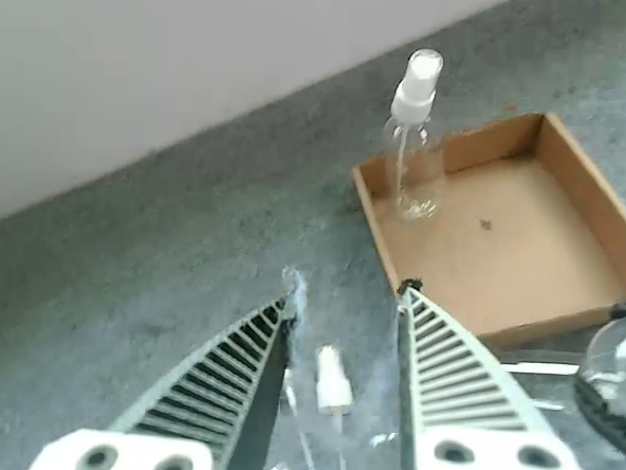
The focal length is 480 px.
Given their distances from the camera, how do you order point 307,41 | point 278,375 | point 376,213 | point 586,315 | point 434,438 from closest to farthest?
point 434,438 < point 278,375 < point 586,315 < point 376,213 < point 307,41

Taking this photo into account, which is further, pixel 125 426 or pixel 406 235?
pixel 406 235

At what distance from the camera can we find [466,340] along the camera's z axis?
0.346 ft

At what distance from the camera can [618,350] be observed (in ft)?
0.535

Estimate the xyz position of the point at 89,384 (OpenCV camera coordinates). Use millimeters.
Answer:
(-167, 111, 359)

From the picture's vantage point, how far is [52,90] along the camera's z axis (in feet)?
1.285

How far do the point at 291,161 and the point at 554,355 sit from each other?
25.9 cm

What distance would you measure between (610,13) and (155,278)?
1.580ft

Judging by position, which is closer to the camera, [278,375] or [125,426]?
[125,426]

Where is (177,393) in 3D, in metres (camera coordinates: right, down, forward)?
(-0.027, 0.031, 0.094)

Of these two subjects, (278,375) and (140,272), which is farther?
(140,272)

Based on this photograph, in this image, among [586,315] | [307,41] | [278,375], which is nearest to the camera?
[278,375]

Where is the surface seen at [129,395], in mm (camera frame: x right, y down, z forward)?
(-132, 115, 347)

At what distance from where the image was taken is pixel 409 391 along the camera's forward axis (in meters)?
0.097

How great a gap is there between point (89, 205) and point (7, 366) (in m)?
0.155

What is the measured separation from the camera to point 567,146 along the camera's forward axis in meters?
0.333

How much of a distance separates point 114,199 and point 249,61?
7.15 inches

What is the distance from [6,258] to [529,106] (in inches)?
19.22

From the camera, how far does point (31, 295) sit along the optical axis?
41.6cm

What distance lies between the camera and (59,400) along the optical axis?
357mm

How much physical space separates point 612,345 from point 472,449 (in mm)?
124

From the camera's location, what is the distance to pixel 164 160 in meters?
0.470

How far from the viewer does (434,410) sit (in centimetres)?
8.9
